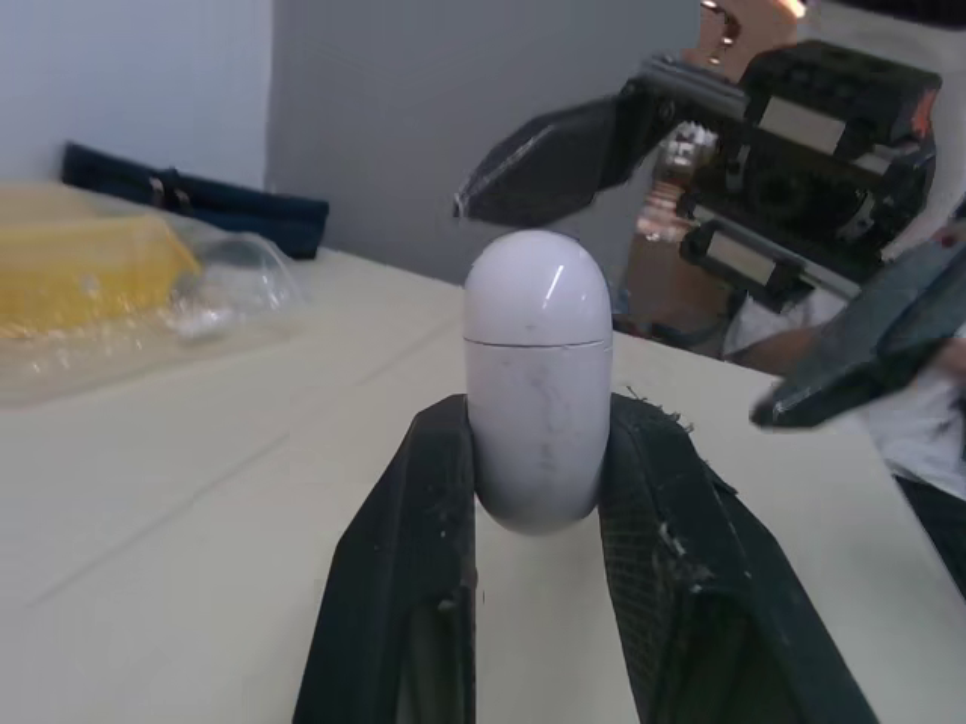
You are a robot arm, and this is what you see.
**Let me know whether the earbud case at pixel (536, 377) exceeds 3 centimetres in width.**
Nope.

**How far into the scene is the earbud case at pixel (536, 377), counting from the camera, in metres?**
0.08 metres.

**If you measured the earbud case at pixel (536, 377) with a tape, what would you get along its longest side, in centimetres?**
4 centimetres.

